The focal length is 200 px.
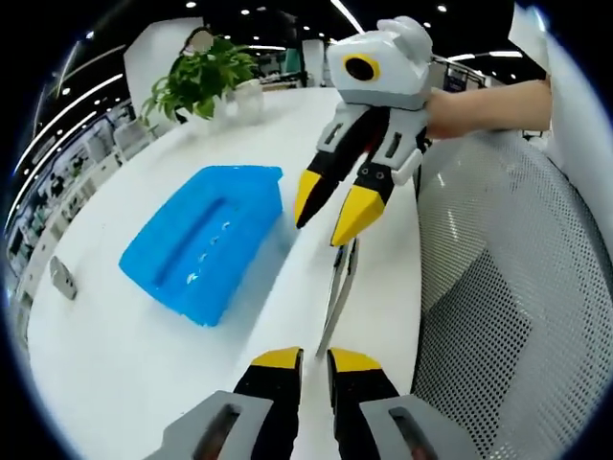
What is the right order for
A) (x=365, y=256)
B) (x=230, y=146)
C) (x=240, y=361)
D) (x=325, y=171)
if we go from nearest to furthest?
(x=240, y=361), (x=325, y=171), (x=365, y=256), (x=230, y=146)

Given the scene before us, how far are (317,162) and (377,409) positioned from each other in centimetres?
16.8

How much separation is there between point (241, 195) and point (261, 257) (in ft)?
0.308

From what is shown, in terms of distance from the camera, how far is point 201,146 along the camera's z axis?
1.419 feet

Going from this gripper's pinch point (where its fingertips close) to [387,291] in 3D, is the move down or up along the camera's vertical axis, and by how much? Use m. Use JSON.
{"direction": "up", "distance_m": 0.023}

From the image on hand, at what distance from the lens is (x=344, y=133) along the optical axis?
14.9 centimetres

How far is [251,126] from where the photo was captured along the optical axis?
482 mm

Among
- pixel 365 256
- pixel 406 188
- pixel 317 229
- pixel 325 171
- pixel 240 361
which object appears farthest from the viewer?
pixel 406 188

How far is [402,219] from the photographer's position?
215 millimetres

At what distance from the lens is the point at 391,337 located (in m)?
0.136

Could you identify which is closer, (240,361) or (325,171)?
(240,361)

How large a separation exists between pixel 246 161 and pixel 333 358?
0.347m

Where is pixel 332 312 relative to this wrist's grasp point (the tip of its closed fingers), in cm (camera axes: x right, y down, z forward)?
(0.8, -0.9, 3.7)

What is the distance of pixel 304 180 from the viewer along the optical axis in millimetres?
161

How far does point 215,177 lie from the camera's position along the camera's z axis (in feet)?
0.722

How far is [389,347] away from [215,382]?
136 mm

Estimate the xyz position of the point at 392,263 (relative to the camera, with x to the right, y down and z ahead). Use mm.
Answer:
(69, 12, 179)

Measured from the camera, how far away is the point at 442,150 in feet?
0.776

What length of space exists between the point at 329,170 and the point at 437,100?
0.127 metres

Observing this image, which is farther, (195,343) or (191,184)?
(191,184)

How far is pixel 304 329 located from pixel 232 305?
0.065 meters

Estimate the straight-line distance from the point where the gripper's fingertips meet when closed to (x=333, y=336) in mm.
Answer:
27

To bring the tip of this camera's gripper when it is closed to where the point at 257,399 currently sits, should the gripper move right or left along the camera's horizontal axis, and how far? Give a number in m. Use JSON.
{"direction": "left", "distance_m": 0.026}

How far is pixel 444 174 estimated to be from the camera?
225mm

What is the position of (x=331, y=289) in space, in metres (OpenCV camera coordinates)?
(0.012, 0.033, 0.165)

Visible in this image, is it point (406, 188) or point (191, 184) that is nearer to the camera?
point (191, 184)

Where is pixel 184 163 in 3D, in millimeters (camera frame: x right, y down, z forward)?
(-315, -205, 370)
